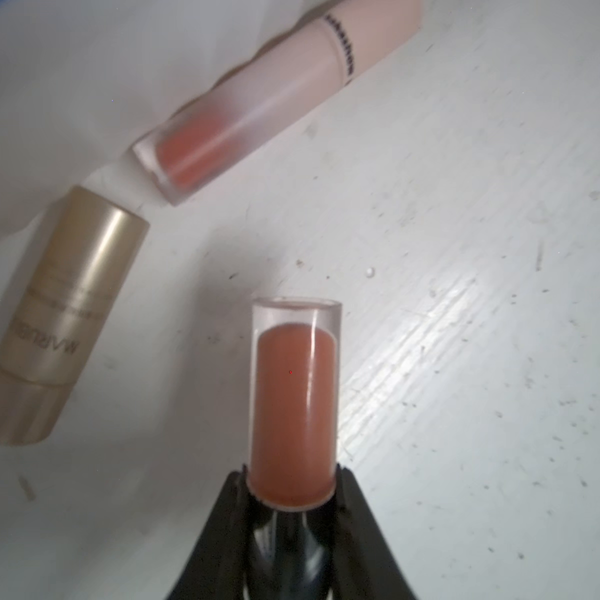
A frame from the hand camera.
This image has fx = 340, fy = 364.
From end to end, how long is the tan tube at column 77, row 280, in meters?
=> 0.064 meters
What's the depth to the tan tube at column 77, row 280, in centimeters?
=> 8.8 centimeters
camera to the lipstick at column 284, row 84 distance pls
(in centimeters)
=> 9.6 centimeters
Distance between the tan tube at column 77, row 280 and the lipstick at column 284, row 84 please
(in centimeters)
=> 7.5 centimeters
